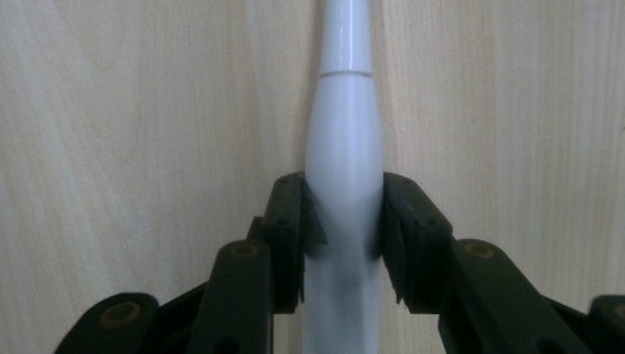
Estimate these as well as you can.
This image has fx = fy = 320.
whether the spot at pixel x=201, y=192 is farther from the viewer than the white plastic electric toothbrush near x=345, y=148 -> Yes.
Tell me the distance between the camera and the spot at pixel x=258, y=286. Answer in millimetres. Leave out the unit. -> 58
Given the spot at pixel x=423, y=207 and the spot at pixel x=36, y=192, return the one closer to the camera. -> spot at pixel x=423, y=207
